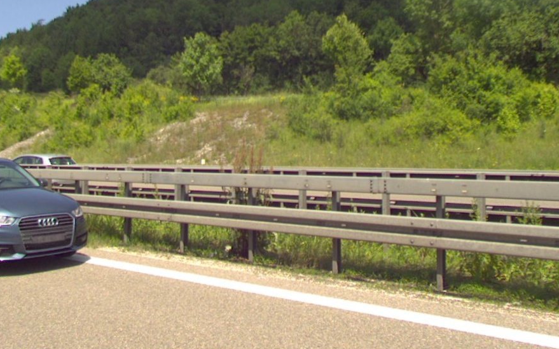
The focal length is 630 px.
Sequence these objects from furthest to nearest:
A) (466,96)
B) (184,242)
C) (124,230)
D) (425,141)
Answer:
(466,96)
(425,141)
(124,230)
(184,242)

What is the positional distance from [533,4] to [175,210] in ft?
150

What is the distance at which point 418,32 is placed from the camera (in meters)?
61.0

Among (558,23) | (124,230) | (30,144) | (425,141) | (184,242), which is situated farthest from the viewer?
(30,144)

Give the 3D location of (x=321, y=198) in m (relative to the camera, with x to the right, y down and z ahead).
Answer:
(0.63, 0.34, 9.83)

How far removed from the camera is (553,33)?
4754 cm

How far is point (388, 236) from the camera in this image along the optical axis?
23.6ft

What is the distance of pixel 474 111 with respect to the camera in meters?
33.5

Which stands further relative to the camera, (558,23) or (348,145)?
(558,23)

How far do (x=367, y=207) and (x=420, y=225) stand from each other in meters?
2.12

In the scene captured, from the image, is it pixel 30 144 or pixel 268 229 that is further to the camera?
pixel 30 144

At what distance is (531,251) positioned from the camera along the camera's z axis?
6256 millimetres

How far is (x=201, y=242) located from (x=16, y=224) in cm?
291

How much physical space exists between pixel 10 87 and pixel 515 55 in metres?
54.8

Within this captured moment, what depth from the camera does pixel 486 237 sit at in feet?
21.4

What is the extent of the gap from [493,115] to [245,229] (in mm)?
27642

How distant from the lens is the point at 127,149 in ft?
147

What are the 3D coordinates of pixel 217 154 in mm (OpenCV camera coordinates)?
(-3959, -1264, 40078)

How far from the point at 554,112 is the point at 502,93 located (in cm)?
280

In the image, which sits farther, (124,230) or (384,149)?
(384,149)

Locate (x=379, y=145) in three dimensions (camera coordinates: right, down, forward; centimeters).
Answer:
(524, -152, 3422)

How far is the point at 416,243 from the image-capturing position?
6.95m

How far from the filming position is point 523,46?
155 ft
